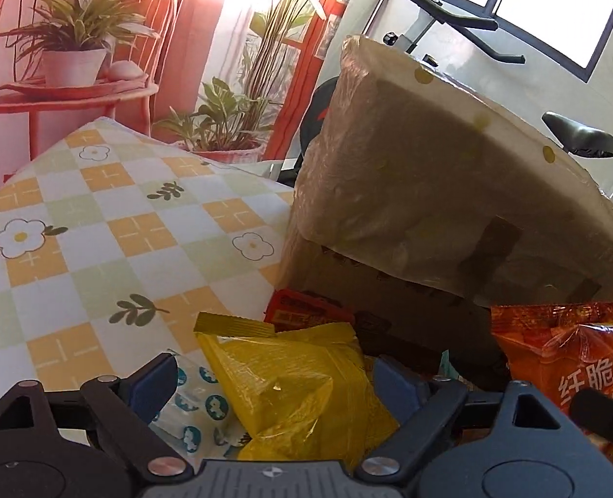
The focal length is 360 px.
Estimate how far from the lens the spot at column 227, row 57 is. (in centimeters) -> Around 81.1 cm.
Estimate how far from the lens the spot at column 213, row 223 is. (in centimeters) -> Around 37.2 cm.
Estimate how far from the lens the spot at column 29, row 33 is. (in centimeters) -> Around 44.2 cm.
Estimate how far from the lens the spot at column 578, row 297 is. (in centimeters) -> Around 24.1 cm.
Estimate how far from the lens the spot at column 421, row 287 is. (in centimeters) -> Around 25.8 cm.
Estimate how far from the lens the spot at column 59, row 120 is. (in centimeters) -> Around 61.5 cm.
Give me the depth of the spot at column 510, row 82. (in centimeters) -> Around 108.3 cm.
